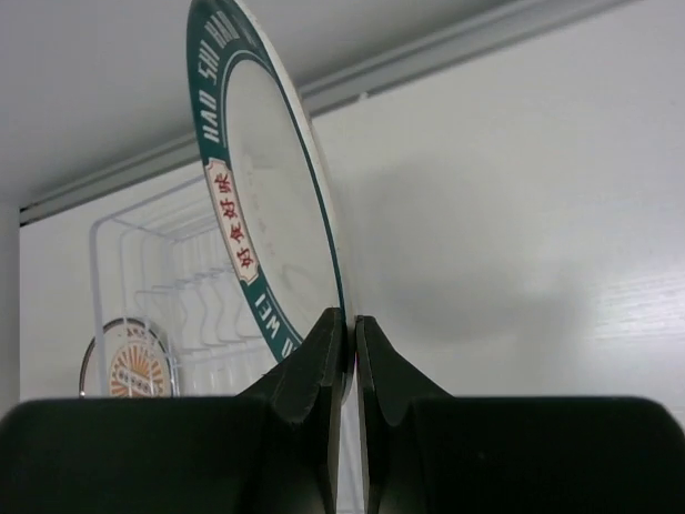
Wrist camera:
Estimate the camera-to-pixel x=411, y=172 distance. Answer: 18.7 inches
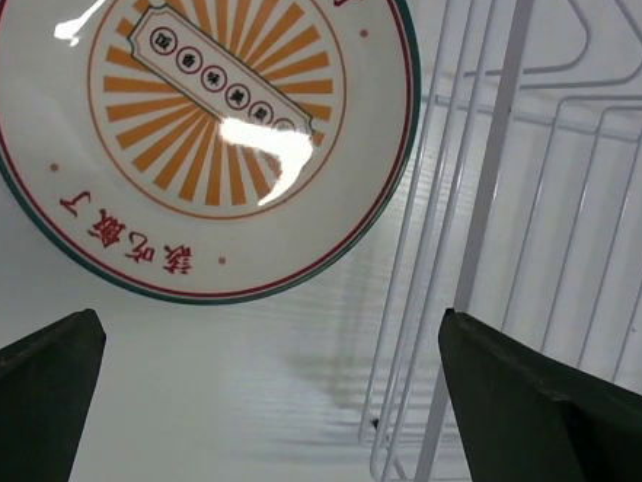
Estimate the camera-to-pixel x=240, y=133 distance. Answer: 11.1 inches
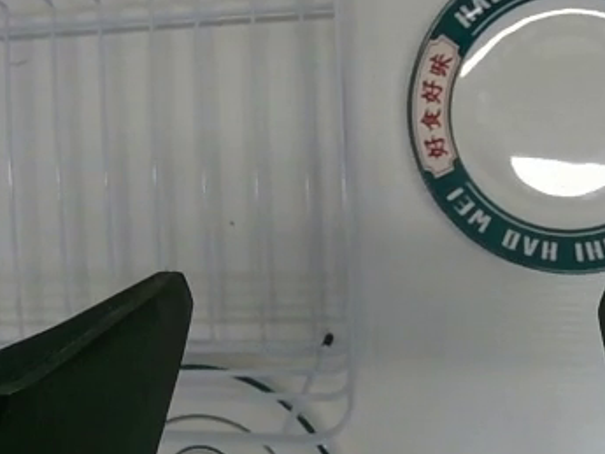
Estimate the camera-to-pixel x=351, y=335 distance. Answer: 16.1 inches
